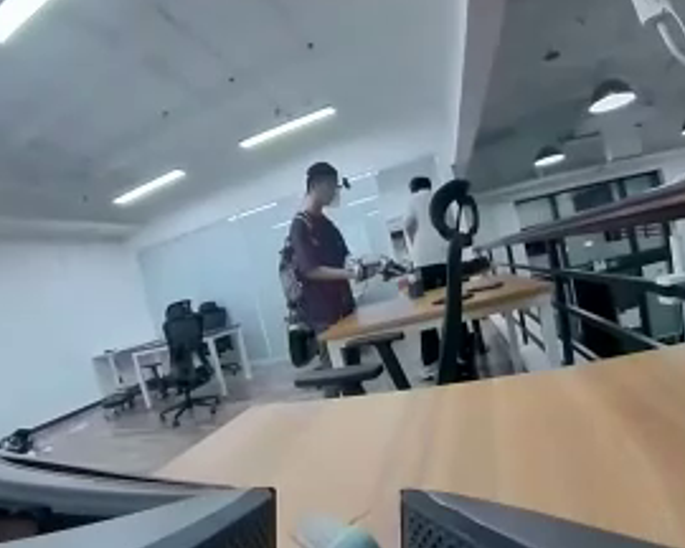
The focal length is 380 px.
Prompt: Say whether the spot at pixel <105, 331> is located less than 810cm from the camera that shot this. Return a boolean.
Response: true

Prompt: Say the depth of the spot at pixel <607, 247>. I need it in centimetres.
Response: I'd estimate 580.6cm.

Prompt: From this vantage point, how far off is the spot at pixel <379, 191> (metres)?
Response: 4.929m.

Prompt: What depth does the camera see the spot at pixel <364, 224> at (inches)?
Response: Maybe 196.0in.

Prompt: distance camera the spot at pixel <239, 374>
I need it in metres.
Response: I'd say 4.995m.

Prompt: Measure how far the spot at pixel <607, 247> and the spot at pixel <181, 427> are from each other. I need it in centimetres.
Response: roughly 683.0cm

